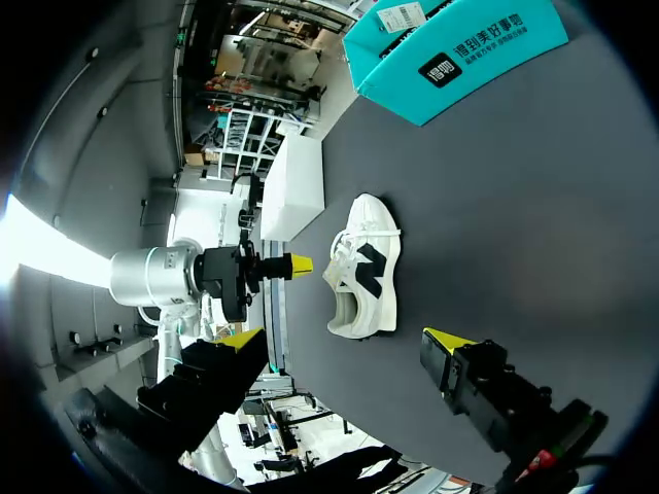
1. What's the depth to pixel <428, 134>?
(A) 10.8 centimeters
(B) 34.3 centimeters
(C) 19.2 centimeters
B
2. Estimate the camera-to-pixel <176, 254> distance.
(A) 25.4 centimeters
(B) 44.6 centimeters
A
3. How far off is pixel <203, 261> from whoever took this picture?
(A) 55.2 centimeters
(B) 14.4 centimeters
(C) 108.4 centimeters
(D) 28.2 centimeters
D
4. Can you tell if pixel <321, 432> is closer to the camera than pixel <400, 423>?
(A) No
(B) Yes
A
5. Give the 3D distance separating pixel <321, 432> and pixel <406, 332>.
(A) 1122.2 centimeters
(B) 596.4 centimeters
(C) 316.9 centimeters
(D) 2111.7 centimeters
C
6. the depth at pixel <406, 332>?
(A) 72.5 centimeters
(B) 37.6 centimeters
B
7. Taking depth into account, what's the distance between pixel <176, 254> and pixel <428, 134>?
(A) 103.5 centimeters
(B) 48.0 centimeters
B
